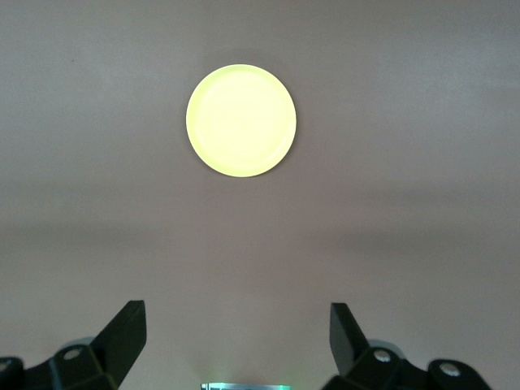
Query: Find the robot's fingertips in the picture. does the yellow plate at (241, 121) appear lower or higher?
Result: higher
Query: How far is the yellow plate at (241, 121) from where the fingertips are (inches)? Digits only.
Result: 16.6
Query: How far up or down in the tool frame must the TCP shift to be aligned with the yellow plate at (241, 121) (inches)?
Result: 5.7 up
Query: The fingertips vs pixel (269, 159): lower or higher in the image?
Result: lower
